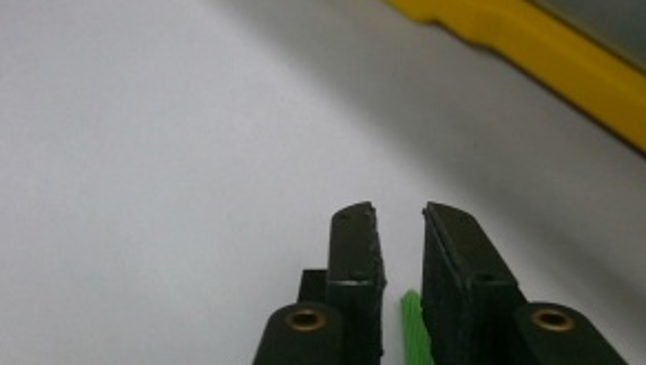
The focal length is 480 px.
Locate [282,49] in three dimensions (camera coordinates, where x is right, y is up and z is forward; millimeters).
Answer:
(-15, 50, 187)

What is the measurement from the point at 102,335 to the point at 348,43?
0.427ft

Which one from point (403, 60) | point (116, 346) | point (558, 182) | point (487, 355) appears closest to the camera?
point (487, 355)

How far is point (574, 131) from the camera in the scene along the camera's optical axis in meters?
0.16

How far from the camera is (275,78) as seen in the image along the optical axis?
179 millimetres

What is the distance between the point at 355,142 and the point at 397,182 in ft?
0.07

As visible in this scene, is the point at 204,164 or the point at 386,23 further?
the point at 386,23

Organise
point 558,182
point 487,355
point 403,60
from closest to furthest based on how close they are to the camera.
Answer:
point 487,355 < point 558,182 < point 403,60

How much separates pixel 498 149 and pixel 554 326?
0.10 m

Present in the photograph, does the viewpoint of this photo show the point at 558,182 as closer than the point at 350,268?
No

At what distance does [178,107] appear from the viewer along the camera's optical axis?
17.2 cm

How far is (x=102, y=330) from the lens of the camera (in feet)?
0.43

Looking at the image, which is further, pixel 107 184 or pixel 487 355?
pixel 107 184

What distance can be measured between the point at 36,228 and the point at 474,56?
0.16m

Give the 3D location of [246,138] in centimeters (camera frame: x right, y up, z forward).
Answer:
(-2.5, 1.5, 16.4)

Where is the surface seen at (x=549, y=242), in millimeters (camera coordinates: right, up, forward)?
(69, -18, 141)

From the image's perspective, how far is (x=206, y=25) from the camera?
194 millimetres

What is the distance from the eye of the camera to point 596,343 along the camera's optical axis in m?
0.06

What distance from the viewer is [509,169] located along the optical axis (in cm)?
15.5

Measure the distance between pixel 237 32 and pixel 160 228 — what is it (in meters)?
0.09

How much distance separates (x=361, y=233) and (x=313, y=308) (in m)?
0.02

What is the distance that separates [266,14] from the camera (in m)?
0.20

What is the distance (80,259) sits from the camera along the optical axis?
14.2 cm
